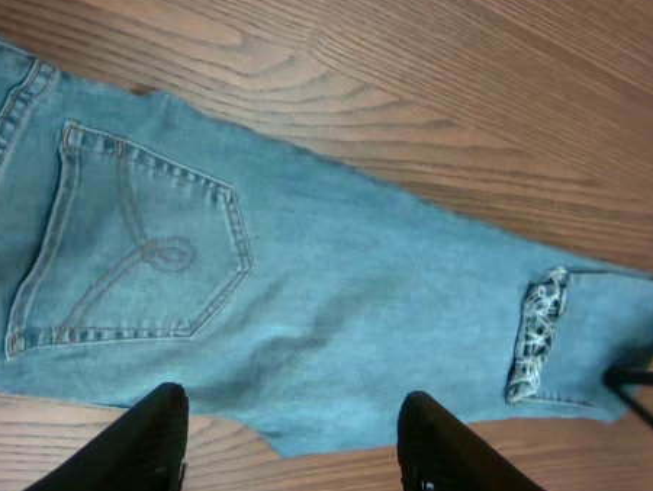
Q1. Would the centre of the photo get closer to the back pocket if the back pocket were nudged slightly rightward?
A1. yes

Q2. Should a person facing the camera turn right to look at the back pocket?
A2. yes

